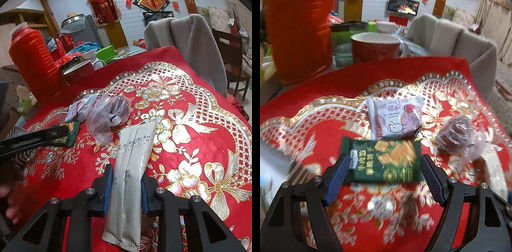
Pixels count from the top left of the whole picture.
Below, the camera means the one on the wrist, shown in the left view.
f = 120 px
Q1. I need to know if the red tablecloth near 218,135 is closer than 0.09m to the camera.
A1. nope

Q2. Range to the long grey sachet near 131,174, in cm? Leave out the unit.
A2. 9.2

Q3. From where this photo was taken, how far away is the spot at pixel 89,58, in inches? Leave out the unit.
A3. 12.2

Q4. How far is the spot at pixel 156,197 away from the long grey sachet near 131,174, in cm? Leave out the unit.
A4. 2.9

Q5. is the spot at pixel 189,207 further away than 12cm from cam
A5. nope

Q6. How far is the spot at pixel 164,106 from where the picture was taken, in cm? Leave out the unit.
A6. 19.4

